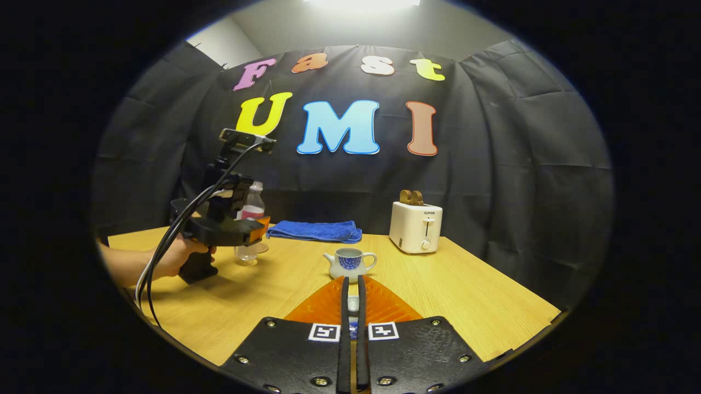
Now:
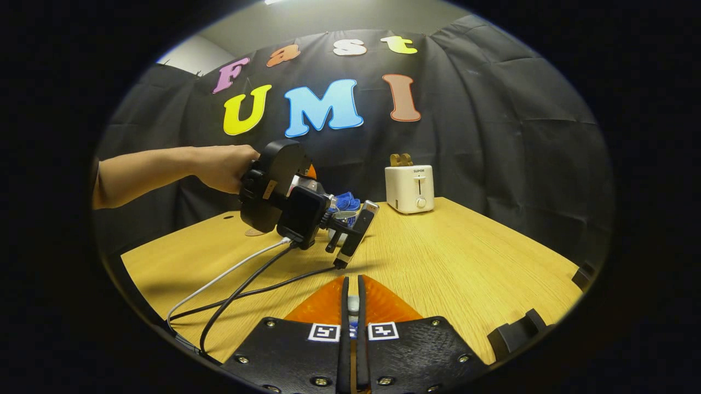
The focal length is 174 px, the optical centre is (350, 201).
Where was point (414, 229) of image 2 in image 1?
[415, 273]
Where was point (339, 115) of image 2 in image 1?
[355, 139]
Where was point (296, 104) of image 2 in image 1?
[314, 118]
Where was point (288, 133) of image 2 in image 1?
[300, 149]
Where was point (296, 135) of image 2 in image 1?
[308, 152]
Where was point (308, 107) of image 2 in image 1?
[325, 124]
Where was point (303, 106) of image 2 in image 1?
[320, 122]
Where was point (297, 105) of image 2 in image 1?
[314, 120]
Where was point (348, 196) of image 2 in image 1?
[351, 225]
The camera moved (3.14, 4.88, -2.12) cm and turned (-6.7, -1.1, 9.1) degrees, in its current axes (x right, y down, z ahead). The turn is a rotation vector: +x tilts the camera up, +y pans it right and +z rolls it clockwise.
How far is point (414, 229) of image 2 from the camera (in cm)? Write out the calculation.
Match in image 1: (415, 273)
Lens distortion: too large to triangulate
Estimated depth ≈ 40.5 cm
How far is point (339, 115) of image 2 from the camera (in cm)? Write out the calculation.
Match in image 1: (355, 139)
Lens distortion: too large to triangulate
Estimated depth ≈ 67.5 cm
